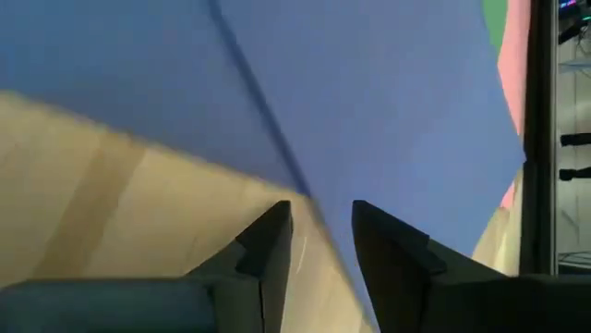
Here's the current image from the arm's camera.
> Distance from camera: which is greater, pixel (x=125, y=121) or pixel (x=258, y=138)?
pixel (x=258, y=138)
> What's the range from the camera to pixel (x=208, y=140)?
~9.5 centimeters
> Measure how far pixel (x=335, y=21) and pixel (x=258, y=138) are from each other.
~7.0 centimeters
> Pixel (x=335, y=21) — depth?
~13.5 centimeters
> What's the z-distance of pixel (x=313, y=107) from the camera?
~12.4 centimeters
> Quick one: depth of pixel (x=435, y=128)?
~18.4 centimeters
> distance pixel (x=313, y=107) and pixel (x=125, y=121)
~7.0 centimeters
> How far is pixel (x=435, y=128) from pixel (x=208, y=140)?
~14.6 centimeters
